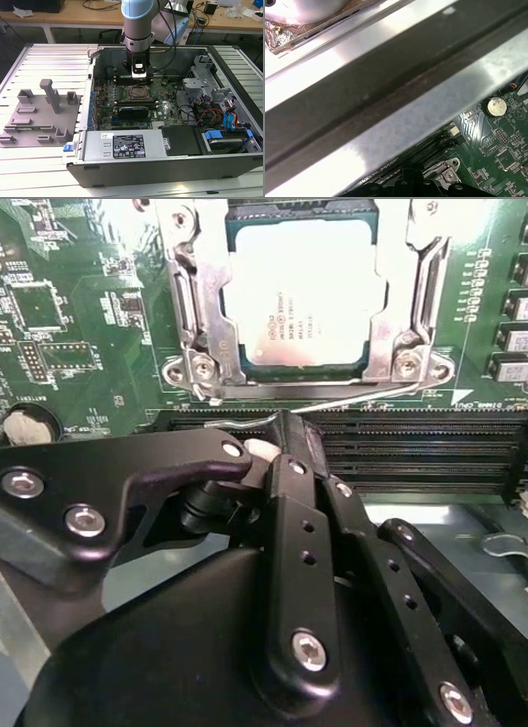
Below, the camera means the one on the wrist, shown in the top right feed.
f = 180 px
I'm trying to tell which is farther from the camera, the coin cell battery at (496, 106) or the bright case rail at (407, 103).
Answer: The coin cell battery
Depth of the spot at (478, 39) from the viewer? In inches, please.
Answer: 1.4 in
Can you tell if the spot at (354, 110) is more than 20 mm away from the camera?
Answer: Yes
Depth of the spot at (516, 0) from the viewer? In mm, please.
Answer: 35 mm
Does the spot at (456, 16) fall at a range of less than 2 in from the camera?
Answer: Yes
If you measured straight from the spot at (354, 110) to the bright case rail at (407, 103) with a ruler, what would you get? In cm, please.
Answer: 0.9 cm
